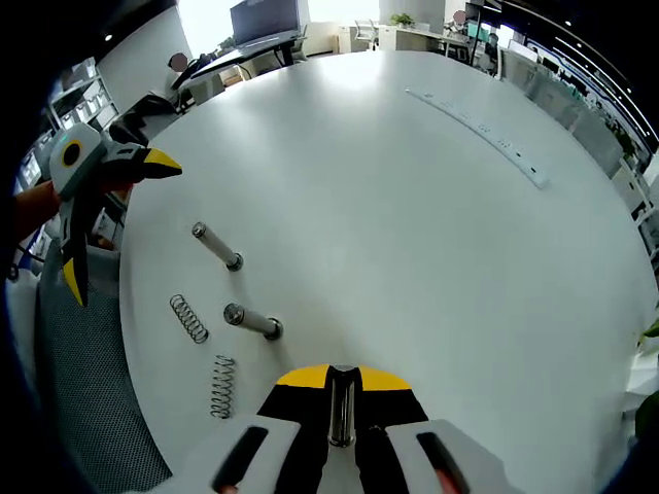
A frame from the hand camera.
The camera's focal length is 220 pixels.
Prompt: What's the camera depth reading for the point at [348, 126]? [centimeters]
Response: ~25.5 cm

Prompt: What's the camera depth reading for the point at [511, 307]? [centimeters]
Response: ~14.3 cm

Prompt: What's the camera depth reading for the point at [301, 381]? [centimeters]
Response: ~8.6 cm

Prompt: What's the camera depth reading for the point at [475, 238]? [centimeters]
Response: ~17.2 cm

Prompt: What's the camera depth reading for the point at [426, 176]? [centimeters]
Response: ~20.5 cm

Prompt: What's the camera depth reading for the point at [219, 131]? [centimeters]
Response: ~29.7 cm

